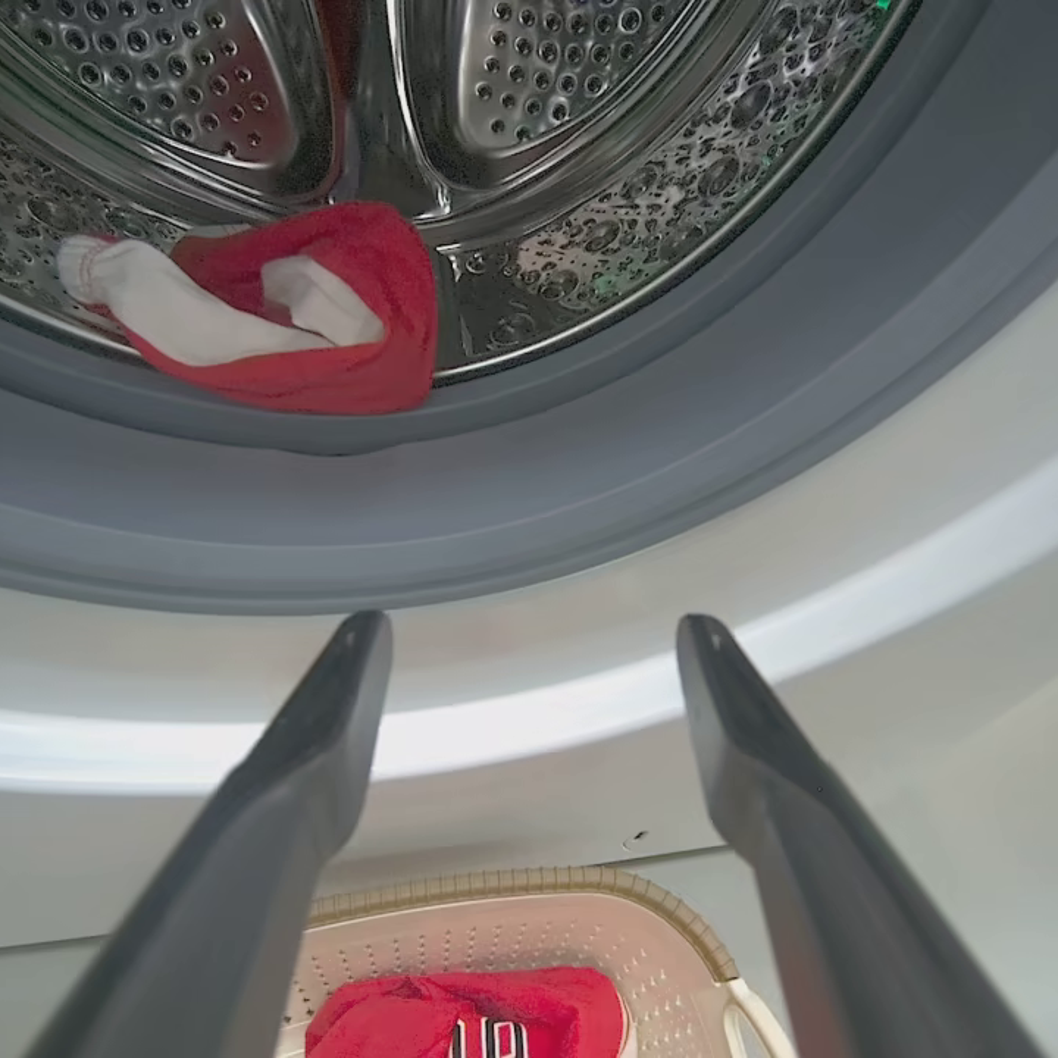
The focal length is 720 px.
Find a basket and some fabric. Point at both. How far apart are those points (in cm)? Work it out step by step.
Basket: pixel (576, 916), depth ≈ 32.6 cm
Fabric: pixel (537, 1011), depth ≈ 33.1 cm
Difference across the image ≈ 5.1 cm
Depth difference = 33.1 - 32.6 = 0.5 cm
Distance = √(difference across the image² + depth difference²) = √(5.1² + 0.5²) = 5.1 cm
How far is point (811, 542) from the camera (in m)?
0.209
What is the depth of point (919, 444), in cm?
18.2
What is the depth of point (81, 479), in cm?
16.2
